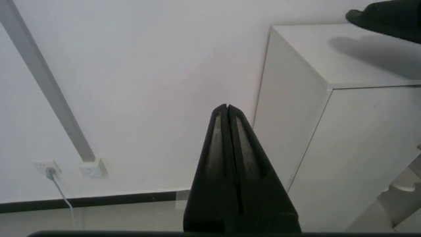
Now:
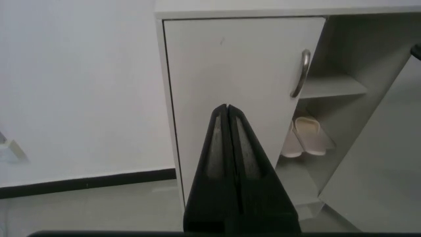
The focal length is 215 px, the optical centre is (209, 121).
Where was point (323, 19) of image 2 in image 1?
out of view
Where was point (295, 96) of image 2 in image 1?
out of view
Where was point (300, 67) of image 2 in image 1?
out of view
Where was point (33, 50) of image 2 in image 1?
[139, 84]
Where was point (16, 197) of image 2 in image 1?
[90, 207]
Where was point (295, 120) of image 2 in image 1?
hidden
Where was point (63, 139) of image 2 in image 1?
[143, 158]
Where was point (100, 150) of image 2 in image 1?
[173, 168]
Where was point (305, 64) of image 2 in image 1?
out of view
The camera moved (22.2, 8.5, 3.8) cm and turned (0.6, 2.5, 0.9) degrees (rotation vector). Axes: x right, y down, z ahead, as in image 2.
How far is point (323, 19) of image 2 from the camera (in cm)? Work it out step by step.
In image 1: out of view, so can't triangulate
Depth by eye ≈ 30.5 cm
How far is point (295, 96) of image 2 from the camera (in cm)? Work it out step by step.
In image 1: out of view, so can't triangulate
Depth by eye ≈ 38.3 cm
